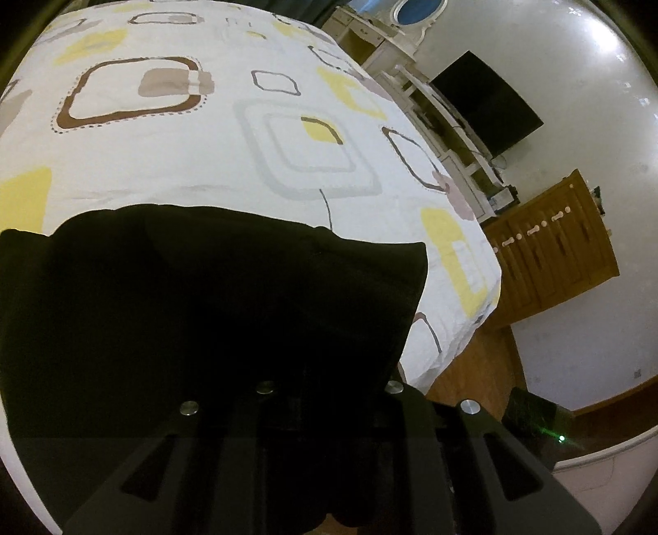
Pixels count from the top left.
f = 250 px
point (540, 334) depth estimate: 146.7 cm.
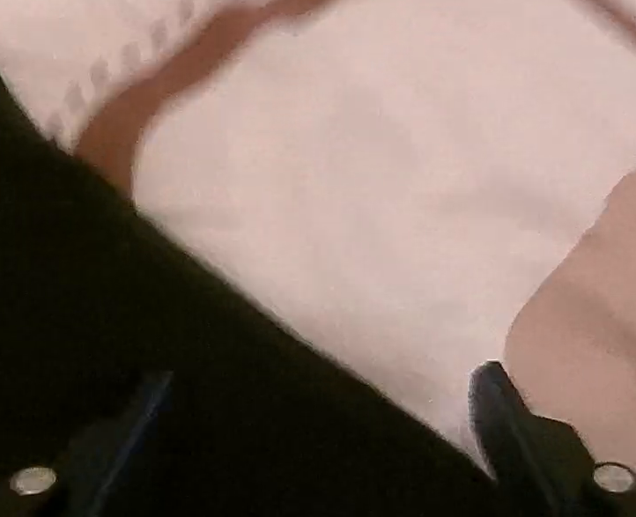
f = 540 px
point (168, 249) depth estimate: 13.7 cm.
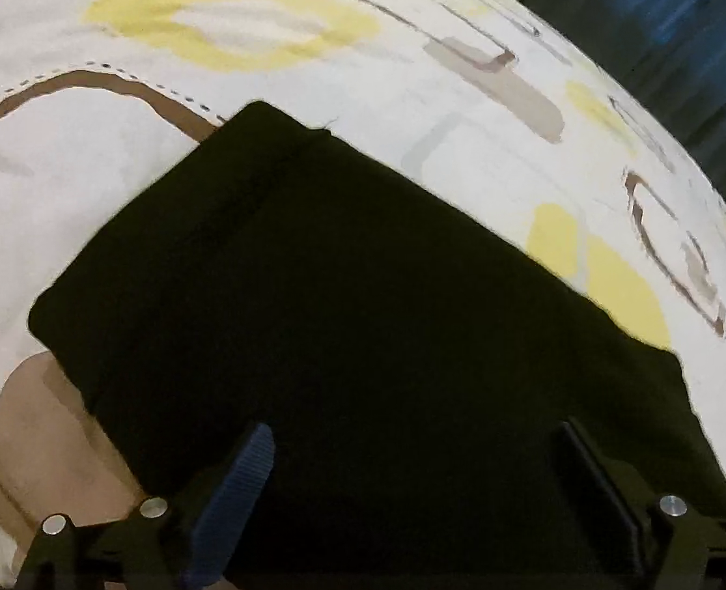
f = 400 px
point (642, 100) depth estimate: 207.5 cm.
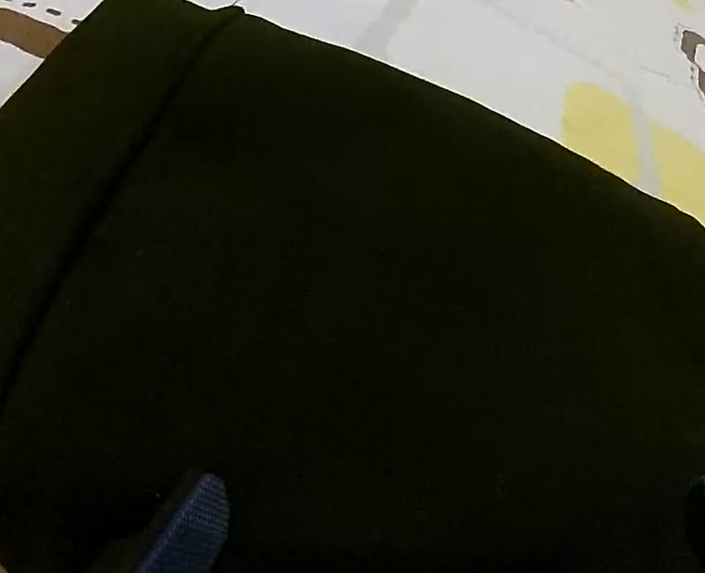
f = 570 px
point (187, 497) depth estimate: 9.1 cm.
